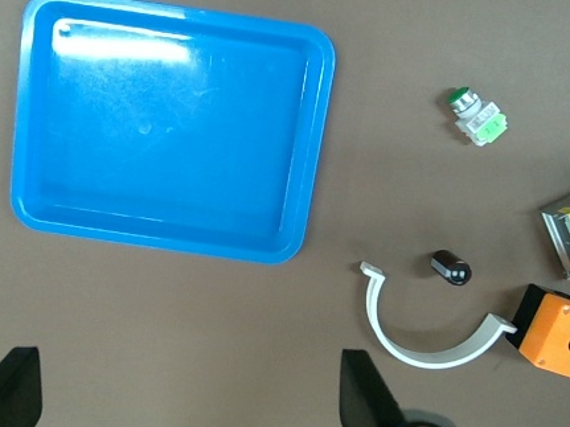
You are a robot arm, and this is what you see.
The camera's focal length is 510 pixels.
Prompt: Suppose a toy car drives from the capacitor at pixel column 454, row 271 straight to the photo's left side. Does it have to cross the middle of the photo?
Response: yes

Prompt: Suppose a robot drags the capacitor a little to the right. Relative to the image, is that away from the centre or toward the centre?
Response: away from the centre

